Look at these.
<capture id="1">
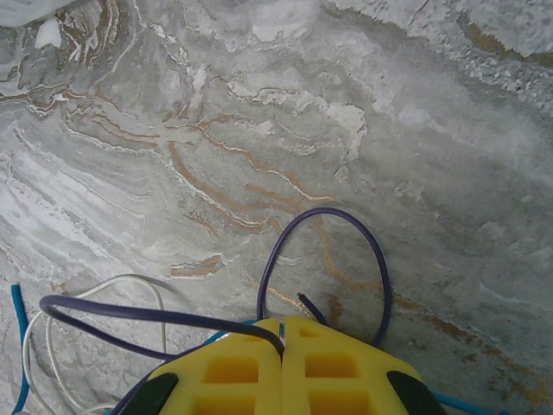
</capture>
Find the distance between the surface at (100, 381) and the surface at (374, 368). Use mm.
approximately 128 mm

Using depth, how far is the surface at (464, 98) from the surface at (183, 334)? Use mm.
approximately 119 mm

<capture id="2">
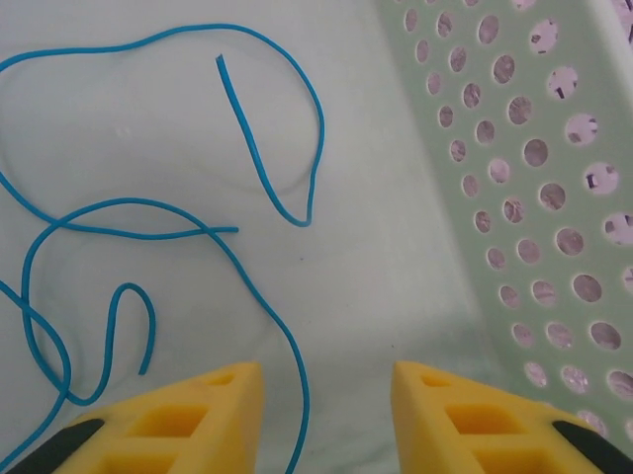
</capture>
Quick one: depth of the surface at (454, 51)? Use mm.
approximately 141 mm

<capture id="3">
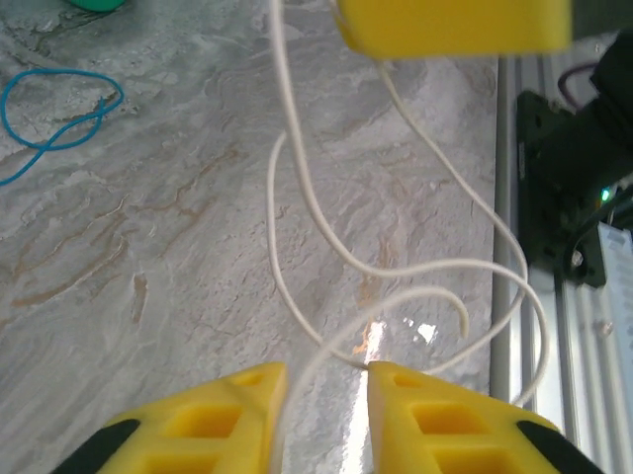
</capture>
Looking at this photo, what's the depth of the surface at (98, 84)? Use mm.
approximately 231 mm

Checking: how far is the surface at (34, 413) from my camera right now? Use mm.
approximately 152 mm

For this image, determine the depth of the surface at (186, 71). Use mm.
approximately 258 mm

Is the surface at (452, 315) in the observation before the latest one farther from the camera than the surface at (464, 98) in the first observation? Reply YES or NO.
YES

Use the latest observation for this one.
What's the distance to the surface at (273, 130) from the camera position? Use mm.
approximately 259 mm

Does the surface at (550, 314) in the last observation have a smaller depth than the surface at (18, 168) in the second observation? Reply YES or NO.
NO

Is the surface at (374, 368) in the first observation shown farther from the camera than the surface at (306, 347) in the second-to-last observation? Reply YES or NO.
NO

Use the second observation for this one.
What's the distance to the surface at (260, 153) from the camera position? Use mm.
approximately 147 mm

